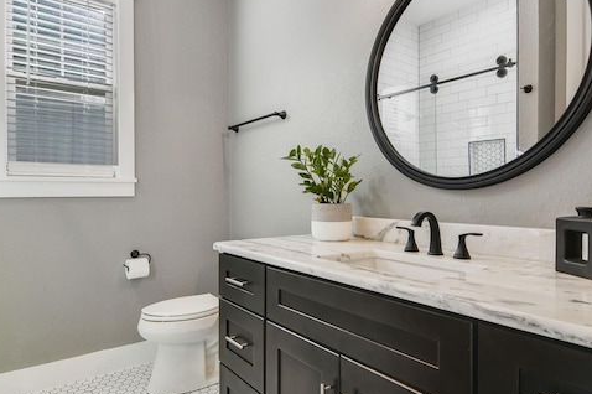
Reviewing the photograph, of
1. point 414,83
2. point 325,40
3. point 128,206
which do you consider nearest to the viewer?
point 414,83

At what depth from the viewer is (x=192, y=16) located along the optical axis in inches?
105

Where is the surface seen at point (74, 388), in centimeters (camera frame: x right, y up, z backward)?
(-124, -107, -219)

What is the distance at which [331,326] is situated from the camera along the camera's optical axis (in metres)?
1.09

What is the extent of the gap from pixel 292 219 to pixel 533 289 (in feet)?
4.85

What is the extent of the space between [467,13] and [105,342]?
2.57m

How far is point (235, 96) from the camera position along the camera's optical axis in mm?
2752

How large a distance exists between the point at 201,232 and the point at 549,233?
2134 millimetres

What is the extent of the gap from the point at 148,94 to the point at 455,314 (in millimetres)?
2320

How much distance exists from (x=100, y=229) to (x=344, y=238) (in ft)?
5.10

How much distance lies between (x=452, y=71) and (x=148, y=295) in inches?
86.3

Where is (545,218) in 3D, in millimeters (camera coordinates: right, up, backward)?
(786, -68, -1199)

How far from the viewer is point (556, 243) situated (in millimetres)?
1048

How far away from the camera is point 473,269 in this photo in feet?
3.77

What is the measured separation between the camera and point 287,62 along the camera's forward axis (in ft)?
7.43

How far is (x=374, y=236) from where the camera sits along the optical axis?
5.66 feet

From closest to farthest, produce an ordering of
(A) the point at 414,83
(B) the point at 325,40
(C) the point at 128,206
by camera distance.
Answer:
(A) the point at 414,83 → (B) the point at 325,40 → (C) the point at 128,206

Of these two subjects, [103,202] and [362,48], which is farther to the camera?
[103,202]

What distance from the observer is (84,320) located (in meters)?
2.31

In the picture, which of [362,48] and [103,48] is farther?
[103,48]

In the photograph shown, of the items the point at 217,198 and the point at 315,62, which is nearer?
the point at 315,62

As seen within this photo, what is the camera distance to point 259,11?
250 cm

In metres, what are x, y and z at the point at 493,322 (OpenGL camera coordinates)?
(0.37, -0.23, -0.72)
